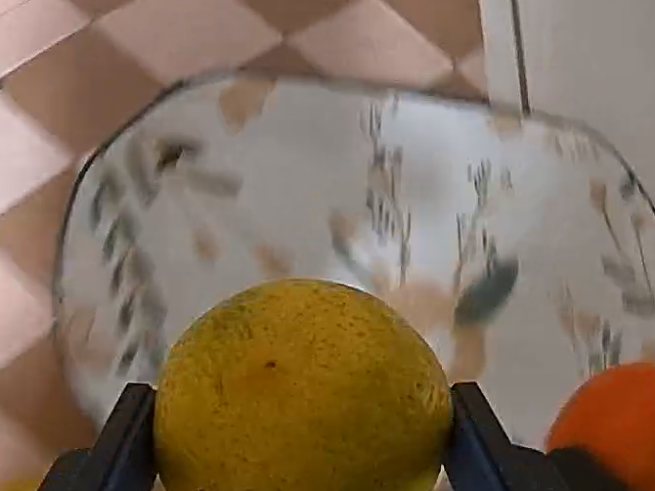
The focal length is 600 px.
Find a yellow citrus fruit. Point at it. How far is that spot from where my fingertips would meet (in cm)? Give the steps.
Where the fingertips would meet: pixel (297, 392), depth ≈ 13.1 cm
Yellow citrus fruit: pixel (301, 425), depth ≈ 9.0 cm
Ahead = object depth - fingertip depth = 9.0 - 13.1 = -4.1 cm
Right of the fingertips ≈ 0.1 cm
Down from the fingertips ≈ -0.5 cm
Total distance = √(ahead² + right² + down²) = √((-4.1)² + 0.1² + (-0.5)²) = 4.1 cm
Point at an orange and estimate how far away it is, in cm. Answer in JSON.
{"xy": [637, 417], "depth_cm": 15.0}
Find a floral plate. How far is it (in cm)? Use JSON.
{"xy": [513, 236], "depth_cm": 26.2}
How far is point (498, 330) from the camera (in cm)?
25.4
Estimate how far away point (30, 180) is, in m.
0.215
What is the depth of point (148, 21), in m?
0.234
